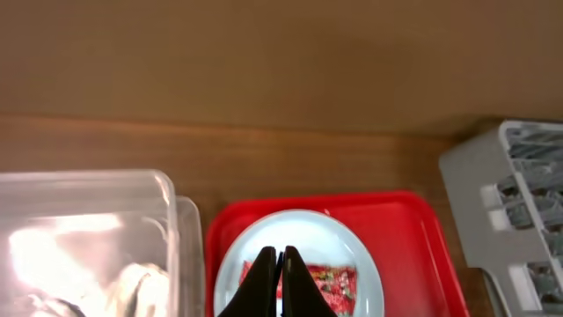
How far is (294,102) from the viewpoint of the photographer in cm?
34.9

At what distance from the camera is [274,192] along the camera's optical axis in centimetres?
36.4

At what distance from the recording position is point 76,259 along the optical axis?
29.2 cm

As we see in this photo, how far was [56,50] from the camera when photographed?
0.252 metres

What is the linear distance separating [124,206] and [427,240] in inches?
14.65

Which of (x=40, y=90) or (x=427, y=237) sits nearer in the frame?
(x=40, y=90)

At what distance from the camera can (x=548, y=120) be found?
1.376 ft

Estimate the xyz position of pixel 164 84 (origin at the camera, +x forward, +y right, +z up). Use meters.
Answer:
(0.305, -0.125, 0.080)

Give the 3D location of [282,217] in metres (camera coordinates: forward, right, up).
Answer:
(0.334, 0.001, -0.068)

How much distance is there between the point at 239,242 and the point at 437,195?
28.7 centimetres

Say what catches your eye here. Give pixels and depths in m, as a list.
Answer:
- wrapper (330, 283): 0.321 m

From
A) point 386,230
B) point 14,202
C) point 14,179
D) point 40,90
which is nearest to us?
point 14,179

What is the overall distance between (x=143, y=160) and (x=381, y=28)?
30.0cm

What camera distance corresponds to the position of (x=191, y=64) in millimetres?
279

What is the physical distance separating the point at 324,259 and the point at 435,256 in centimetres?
15.1

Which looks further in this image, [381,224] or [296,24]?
[381,224]

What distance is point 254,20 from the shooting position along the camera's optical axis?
237 mm

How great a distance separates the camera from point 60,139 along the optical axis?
0.343 metres
